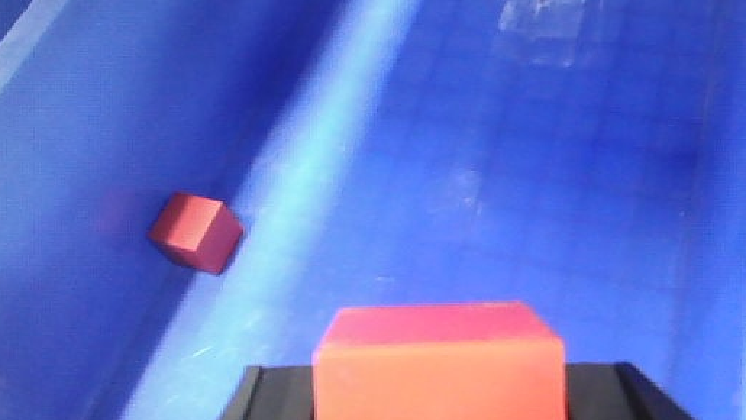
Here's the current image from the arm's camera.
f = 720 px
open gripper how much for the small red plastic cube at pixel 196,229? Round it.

2 inches

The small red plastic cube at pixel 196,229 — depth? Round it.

17 inches

